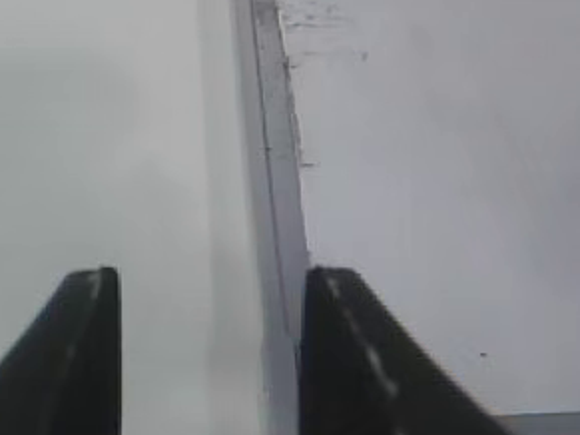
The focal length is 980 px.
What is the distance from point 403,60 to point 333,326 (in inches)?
12.03

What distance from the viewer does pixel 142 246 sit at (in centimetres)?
35.2

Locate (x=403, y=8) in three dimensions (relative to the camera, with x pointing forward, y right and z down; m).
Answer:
(0.412, 0.048, -0.087)

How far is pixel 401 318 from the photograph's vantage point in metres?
0.341

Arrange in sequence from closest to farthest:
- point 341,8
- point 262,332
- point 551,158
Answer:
point 262,332
point 551,158
point 341,8

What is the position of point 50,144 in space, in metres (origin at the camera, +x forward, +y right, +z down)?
(0.373, -0.092, -0.027)

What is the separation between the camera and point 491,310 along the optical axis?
13.54 inches

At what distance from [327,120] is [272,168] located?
31mm

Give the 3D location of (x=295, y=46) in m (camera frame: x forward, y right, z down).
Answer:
(0.400, 0.003, -0.070)

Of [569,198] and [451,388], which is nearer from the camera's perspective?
[451,388]

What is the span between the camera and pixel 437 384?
0.095 meters

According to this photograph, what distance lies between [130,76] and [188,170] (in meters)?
0.052

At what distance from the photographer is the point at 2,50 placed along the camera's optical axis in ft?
1.303

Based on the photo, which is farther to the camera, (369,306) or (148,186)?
(148,186)

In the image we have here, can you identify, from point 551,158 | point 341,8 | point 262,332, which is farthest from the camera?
point 341,8

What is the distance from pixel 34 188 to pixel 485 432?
299 millimetres

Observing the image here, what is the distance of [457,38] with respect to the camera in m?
0.404

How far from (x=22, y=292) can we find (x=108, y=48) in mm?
113

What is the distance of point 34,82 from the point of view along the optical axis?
0.389 metres

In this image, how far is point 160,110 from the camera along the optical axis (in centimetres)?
38.3

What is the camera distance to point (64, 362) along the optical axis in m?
0.093

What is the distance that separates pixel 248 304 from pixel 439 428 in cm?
25.7
